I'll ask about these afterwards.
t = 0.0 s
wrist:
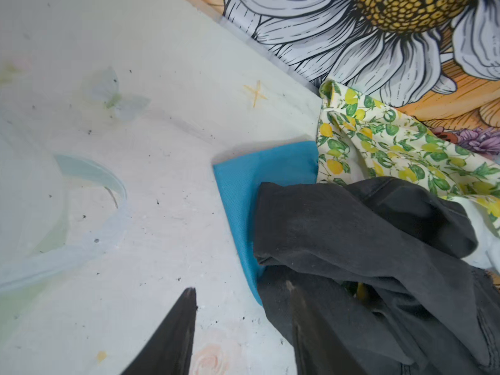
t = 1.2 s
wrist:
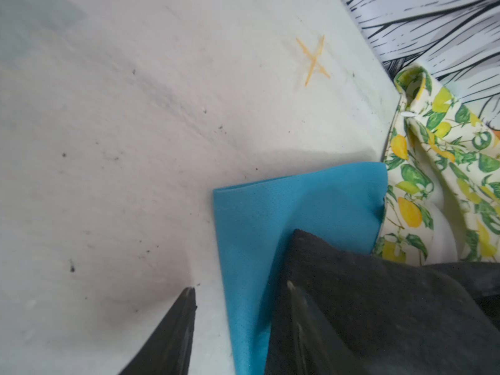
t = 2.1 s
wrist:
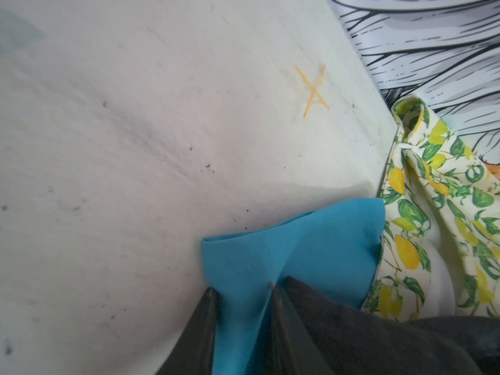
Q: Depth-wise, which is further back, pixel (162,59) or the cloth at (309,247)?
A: Probably the cloth at (309,247).
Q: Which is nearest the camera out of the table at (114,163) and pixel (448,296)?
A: The table at (114,163) is closest.
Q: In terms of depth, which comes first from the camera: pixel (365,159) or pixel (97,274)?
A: Pretty sure it's pixel (97,274).
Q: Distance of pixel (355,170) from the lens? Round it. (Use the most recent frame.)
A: It's 16 cm away.
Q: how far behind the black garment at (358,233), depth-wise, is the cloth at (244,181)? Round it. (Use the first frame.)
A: Estimated 5 cm.
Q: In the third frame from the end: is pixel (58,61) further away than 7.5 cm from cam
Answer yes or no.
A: Yes
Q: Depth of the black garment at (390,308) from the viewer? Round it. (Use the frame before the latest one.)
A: Depth: 9 cm.
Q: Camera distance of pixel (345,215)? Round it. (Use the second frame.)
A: Roughly 15 cm.
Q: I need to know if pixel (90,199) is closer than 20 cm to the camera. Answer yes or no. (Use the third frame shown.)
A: Yes
